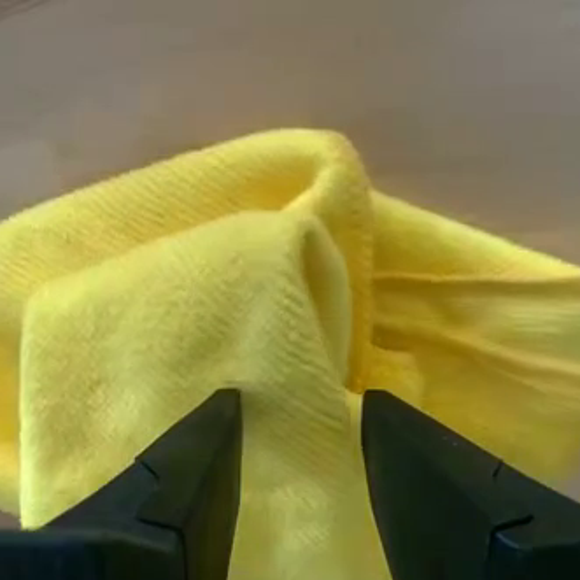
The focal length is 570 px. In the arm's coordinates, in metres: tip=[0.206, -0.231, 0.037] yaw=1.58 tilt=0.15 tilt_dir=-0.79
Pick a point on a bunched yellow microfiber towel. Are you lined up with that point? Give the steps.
Bunched yellow microfiber towel: at (272, 297)
Where the gripper would land: (309, 419)
Error right in the image ≈ -0.008 m
Error up in the image ≈ 0.024 m
Image right, in the arm's axes = (cos(yaw), sin(yaw)) = (cos(1.58), sin(1.58)) = (-0.009, 1.000)
Image up, in the arm's axes = (-sin(yaw), cos(yaw)) = (-1.000, -0.009)
Move = error right · image right + error up · image up = -0.008 · (-0.009, 1.000) + 0.024 · (-1.000, -0.009) = (-0.024, -0.008) m
Target = tip + move = (0.206, -0.231) + (-0.024, -0.008) = (0.182, -0.239) m
Distance to move = √((-0.024)² + (-0.008)²) = 0.025 m
Lined up (within 0.02 m)? 0.025 ≥ 0.02, so no
